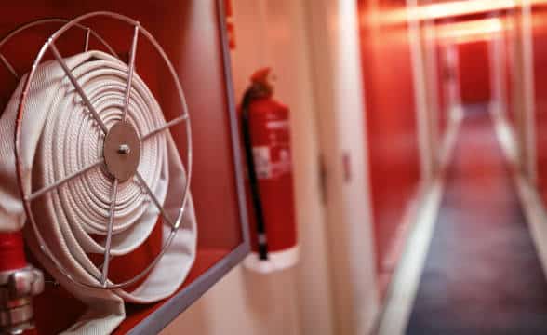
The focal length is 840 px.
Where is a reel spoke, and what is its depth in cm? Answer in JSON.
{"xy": [109, 233], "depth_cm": 143.2}
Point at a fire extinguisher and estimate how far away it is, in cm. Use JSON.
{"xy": [268, 178], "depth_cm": 206.0}
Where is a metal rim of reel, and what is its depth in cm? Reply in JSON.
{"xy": [99, 121], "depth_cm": 143.1}
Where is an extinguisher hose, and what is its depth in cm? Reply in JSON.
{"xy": [252, 174], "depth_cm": 206.4}
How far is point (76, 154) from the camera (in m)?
1.397
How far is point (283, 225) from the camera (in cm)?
210.9
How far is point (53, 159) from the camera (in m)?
1.367
